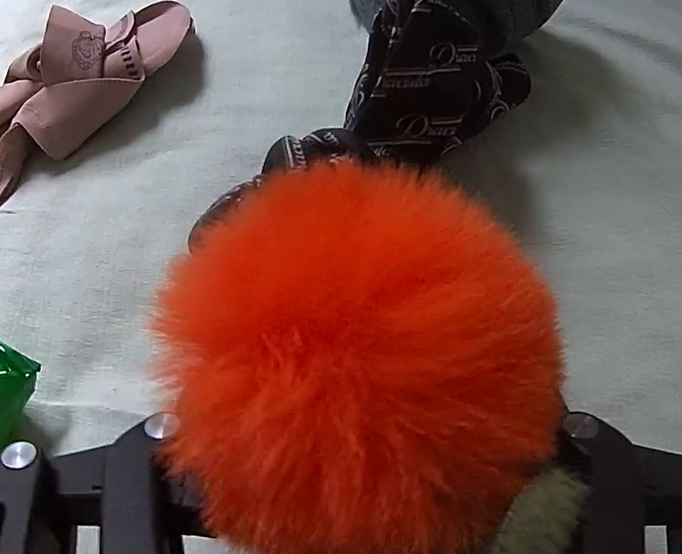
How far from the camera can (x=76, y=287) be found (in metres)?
0.154

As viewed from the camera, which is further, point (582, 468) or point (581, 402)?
point (581, 402)

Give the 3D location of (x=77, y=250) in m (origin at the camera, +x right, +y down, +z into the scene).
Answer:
(-0.094, -0.007, 0.162)

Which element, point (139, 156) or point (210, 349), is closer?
point (210, 349)

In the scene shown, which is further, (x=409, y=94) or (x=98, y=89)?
(x=98, y=89)

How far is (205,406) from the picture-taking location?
75mm

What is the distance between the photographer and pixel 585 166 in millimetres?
149

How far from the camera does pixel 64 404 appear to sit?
0.442ft

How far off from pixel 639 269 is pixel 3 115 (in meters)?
0.258

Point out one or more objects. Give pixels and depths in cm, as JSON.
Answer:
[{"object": "orange furry pompom", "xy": [358, 356], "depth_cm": 7.0}]

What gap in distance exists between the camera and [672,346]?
0.117 m

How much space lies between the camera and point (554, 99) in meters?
0.164

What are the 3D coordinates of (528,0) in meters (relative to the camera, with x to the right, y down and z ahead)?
(0.063, -0.091, 0.141)

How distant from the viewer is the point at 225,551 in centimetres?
10.9

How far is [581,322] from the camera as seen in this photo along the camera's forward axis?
0.126 metres

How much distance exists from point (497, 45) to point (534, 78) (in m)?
0.035

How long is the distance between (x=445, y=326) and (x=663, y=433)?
85 millimetres
